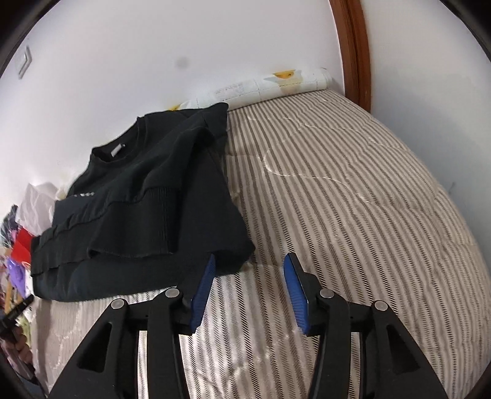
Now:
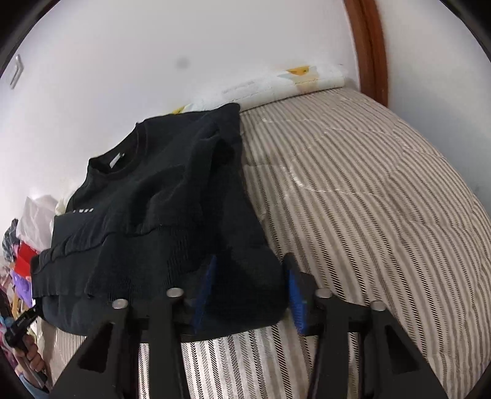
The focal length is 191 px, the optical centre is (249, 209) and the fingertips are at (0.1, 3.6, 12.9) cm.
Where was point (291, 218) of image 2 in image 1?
[259, 197]
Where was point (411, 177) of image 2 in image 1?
[371, 166]
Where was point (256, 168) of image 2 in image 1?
[236, 157]
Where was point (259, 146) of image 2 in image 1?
[241, 140]
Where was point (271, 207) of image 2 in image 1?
[244, 188]
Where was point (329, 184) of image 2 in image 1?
[294, 170]
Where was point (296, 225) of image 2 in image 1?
[262, 202]
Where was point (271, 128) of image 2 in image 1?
[253, 124]
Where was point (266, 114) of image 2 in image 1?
[251, 113]
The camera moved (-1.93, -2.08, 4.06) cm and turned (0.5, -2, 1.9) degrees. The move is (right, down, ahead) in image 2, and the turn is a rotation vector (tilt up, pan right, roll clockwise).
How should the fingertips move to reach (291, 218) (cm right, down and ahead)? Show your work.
Match in image 1: (259, 197)
Lens distortion: small
With the camera's turn undone = (259, 197) rotated by (-0.5, 2, -1.9) degrees = (265, 198)
Parallax in x = 265 - 291 = -26 px
Pixels from centre = 265 - 249 = 16 px
Depth = (focal length · move right - pixels from centre · move ahead) / parallax = (191 · (-1.93) - 16 · 4.06) / (-26) = (-368.63 - 64.96) / (-26) = -433.59 / (-26) = 16.7 cm
Right of the camera ≈ 3.8 cm
Down from the camera ≈ 0.9 cm
Offset = (right, down, depth) - fingertips = (3.8, 0.9, 16.7) - (0.1, 3.6, 12.9) = (3.7, -2.7, 3.8) cm
Would the fingertips close on that exact spot? no
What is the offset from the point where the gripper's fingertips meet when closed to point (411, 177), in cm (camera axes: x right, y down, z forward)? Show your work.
Match in image 1: (371, 166)
Lens distortion: too large to triangulate
Estimated depth ≈ 14.3 cm
Right of the camera ≈ 17.0 cm
Down from the camera ≈ -3.3 cm
Offset = (right, down, depth) - fingertips = (17.0, -3.3, 14.3) - (0.1, 3.6, 12.9) = (16.9, -6.9, 1.4) cm
Would the fingertips close on that exact spot? no
